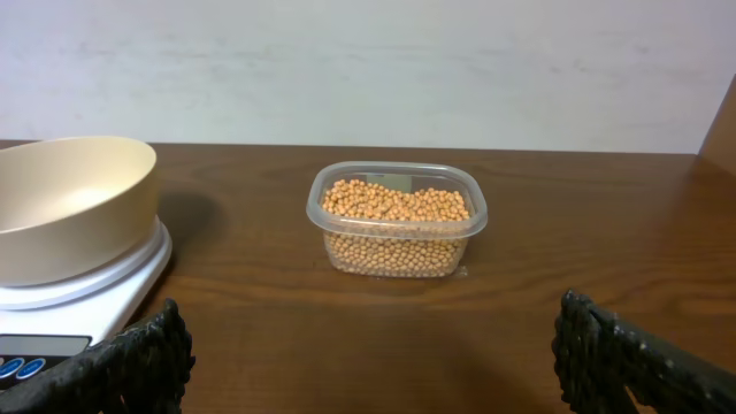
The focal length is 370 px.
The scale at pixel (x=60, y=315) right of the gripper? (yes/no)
No

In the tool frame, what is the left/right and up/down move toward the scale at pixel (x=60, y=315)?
Shift 23 centimeters to the left and 12 centimeters down.

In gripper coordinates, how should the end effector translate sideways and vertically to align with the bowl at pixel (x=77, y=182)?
Aligning the claw with the bowl at pixel (x=77, y=182) in the gripper's own frame takes 29 centimeters to the left and 6 centimeters down.

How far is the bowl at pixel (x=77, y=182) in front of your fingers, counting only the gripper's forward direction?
The bowl at pixel (x=77, y=182) is 27 centimeters ahead.

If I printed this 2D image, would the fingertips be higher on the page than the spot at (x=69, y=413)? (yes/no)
Yes.

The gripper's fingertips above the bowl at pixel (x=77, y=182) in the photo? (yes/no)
No.

